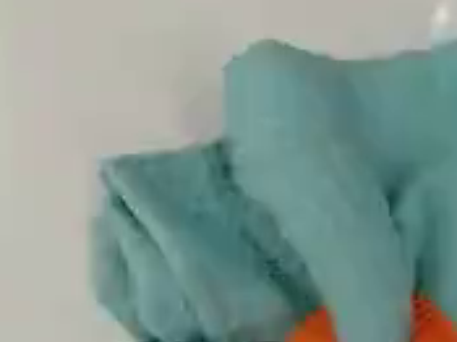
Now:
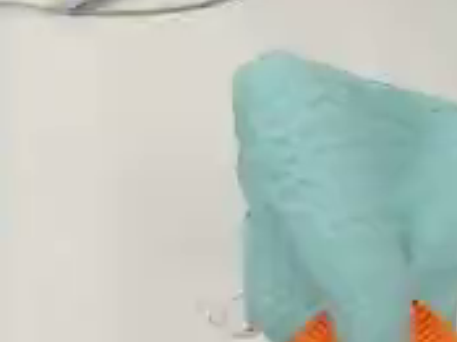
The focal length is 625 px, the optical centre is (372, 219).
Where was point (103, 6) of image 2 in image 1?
out of view
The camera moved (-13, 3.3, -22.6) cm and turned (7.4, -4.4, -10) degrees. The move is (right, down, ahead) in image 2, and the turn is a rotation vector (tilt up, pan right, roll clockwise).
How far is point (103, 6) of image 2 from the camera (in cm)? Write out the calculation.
Match in image 1: out of view, so can't triangulate
Depth by eye ~ 53.1 cm
